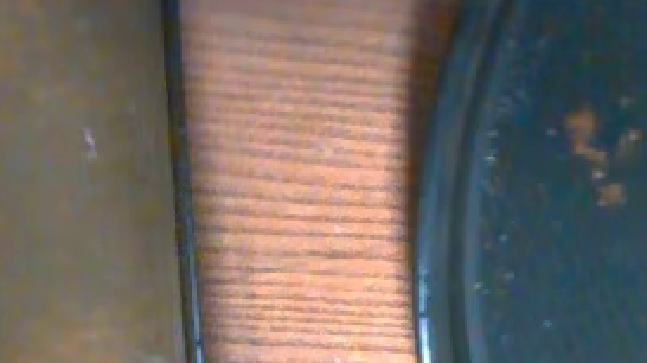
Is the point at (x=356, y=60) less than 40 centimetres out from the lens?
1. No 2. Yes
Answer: 2
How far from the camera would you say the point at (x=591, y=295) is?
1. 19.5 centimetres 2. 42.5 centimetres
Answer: 1
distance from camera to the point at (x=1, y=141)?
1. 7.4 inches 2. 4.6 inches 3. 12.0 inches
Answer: 1
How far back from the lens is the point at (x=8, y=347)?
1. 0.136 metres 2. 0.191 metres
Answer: 2
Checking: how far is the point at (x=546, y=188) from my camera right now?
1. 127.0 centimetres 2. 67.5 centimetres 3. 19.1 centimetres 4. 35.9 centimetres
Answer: 3
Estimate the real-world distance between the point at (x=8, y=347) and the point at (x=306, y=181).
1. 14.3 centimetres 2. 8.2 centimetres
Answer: 2
